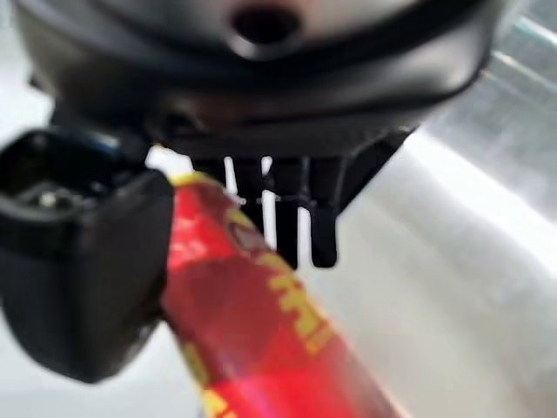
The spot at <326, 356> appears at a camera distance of 4 inches.
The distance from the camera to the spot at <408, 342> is 9 inches.
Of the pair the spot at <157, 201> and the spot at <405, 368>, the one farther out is the spot at <405, 368>.
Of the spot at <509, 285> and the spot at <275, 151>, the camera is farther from the spot at <509, 285>.
